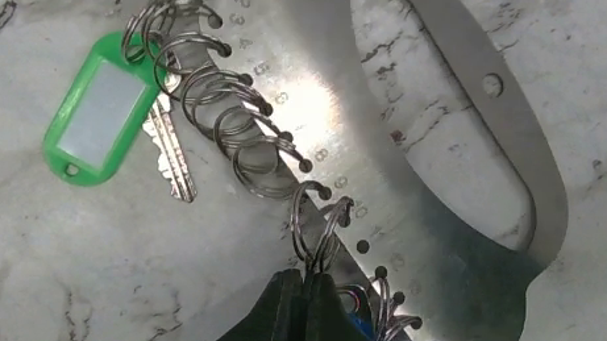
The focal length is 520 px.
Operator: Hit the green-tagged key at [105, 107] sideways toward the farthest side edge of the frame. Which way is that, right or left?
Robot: Right
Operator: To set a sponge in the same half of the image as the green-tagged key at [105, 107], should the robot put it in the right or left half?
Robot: Left
